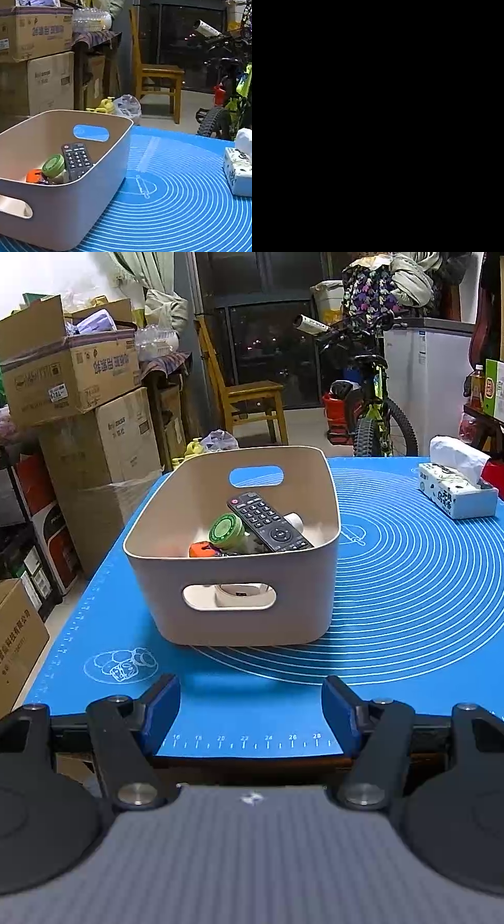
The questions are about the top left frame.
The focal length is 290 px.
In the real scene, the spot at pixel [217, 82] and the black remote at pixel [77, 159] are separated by 323 cm, point to point.
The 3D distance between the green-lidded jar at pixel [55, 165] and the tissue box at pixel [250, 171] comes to 38 cm.
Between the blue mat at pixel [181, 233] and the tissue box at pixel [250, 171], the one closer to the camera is the blue mat.
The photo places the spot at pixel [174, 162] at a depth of 69 cm.
